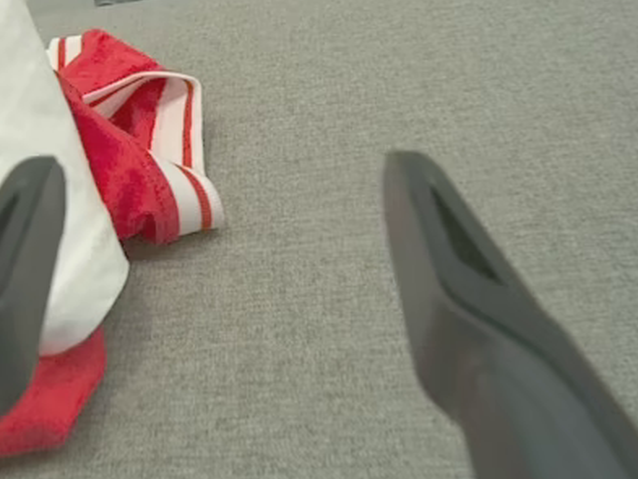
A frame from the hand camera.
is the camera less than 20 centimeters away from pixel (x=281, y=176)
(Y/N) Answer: N
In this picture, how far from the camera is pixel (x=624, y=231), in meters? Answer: Approximately 0.258 meters
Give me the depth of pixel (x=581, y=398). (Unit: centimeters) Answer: Approximately 8.0 centimeters
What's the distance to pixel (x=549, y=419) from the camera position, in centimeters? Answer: Approximately 7.9 centimeters
